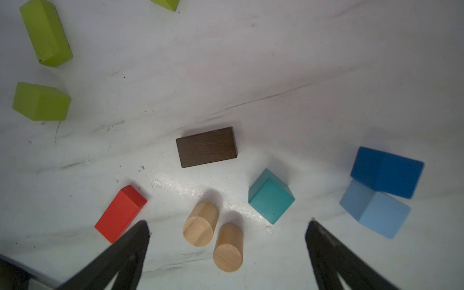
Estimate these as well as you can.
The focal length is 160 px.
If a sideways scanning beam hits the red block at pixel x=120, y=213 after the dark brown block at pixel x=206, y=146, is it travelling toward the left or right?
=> left
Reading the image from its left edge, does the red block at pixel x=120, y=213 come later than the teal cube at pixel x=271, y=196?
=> no
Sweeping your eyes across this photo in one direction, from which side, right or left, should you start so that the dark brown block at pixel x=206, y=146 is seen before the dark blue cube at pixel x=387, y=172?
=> left
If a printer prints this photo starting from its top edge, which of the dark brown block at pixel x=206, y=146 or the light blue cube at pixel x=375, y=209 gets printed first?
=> the dark brown block
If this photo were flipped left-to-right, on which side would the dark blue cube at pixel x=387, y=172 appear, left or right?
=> left
